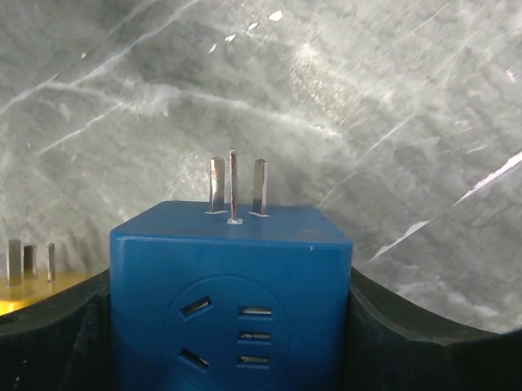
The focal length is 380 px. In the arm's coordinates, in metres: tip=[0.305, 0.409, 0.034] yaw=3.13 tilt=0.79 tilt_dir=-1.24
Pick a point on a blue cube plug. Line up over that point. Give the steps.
Blue cube plug: pixel (223, 242)
Going straight down, the gripper lands at: (252, 241)
Gap right in the image ≈ 0.019 m, after correcting for the viewing angle (in raw pixels, the point is left of the landing spot)
Gap up in the image ≈ 0.017 m
Image right, in the arm's axes = (cos(yaw), sin(yaw)) = (cos(3.13), sin(3.13)) = (-1.000, 0.012)
Image up, in the arm's axes = (-sin(yaw), cos(yaw)) = (-0.012, -1.000)
Move = gap right × image right + gap up × image up = 0.019 × (-1.000, 0.012) + 0.017 × (-0.012, -1.000) = (-0.019, -0.017) m
Target = tip + move = (0.305, 0.409) + (-0.019, -0.017) = (0.286, 0.392) m
Length of the move = √((-0.019)² + (-0.017)²) = 0.025 m
Already lined up (within 0.02 m)? 0.025 ≥ 0.02, so no
